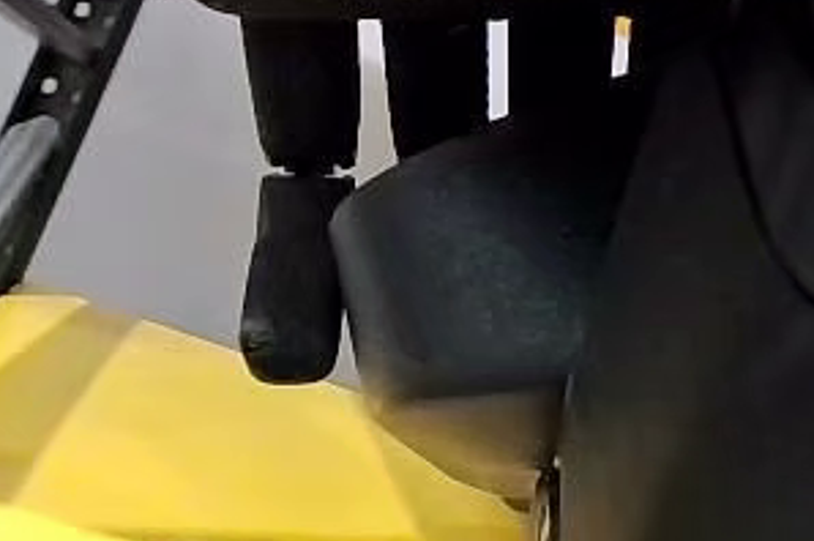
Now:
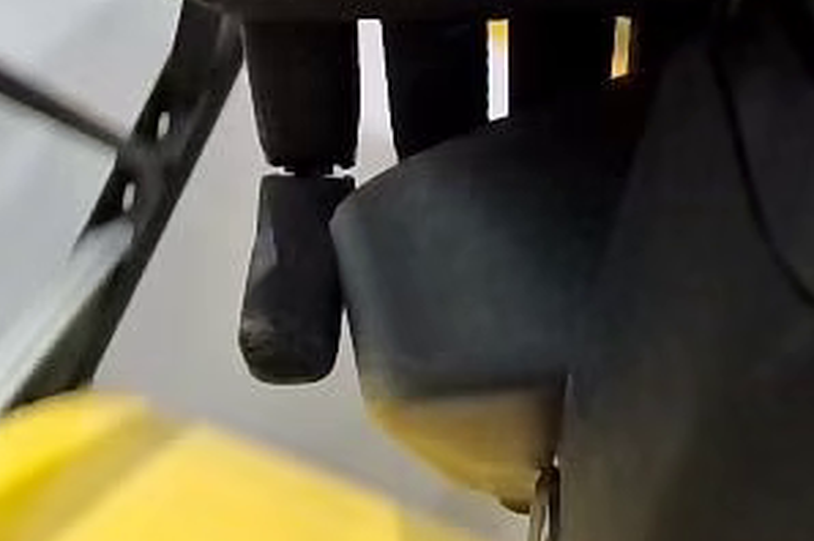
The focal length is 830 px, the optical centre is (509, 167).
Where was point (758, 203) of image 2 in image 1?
on the gripper
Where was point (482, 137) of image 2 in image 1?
on the gripper
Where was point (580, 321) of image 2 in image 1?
on the gripper
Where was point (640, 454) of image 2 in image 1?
on the gripper
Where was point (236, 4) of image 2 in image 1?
on the gripper
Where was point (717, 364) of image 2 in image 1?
on the gripper
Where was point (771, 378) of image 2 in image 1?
on the gripper
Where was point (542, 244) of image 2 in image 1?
on the gripper
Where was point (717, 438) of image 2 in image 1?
on the gripper
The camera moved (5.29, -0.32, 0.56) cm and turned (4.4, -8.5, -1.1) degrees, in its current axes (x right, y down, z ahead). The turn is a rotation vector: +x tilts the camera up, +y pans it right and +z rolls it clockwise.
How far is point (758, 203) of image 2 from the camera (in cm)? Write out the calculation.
Same point in image 1: it moves with the camera, so can't triangulate
Estimated depth ≈ 6.5 cm
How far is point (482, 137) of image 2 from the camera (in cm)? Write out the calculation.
Same point in image 1: it moves with the camera, so can't triangulate
Estimated depth ≈ 10.7 cm
